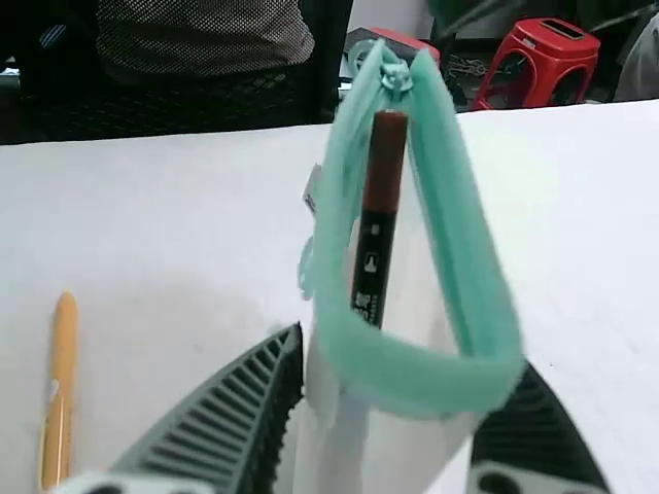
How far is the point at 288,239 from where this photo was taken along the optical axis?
0.360m

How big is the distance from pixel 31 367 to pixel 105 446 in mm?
76

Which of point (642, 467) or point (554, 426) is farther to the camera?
point (642, 467)

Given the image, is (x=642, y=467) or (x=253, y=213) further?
(x=253, y=213)

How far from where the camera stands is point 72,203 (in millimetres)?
383

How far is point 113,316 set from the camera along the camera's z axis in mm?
312

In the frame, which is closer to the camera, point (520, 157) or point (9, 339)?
point (9, 339)

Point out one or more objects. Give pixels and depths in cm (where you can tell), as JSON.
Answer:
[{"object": "pouch", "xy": [453, 258]}, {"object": "brown marker", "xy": [376, 227], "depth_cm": 12.4}]

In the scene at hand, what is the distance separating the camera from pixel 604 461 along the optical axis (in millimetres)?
254

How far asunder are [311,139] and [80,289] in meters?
0.239

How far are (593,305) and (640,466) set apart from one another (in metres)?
0.109

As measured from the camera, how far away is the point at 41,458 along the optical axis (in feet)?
0.810

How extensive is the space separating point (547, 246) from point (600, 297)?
5.3 centimetres

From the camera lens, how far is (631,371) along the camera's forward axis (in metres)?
0.292

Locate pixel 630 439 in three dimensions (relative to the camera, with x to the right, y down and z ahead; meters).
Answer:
(0.170, 0.109, 0.263)

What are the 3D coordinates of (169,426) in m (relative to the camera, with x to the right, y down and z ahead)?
(-0.031, 0.034, 0.089)

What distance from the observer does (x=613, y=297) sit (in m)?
0.331

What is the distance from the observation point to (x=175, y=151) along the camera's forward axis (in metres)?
0.431
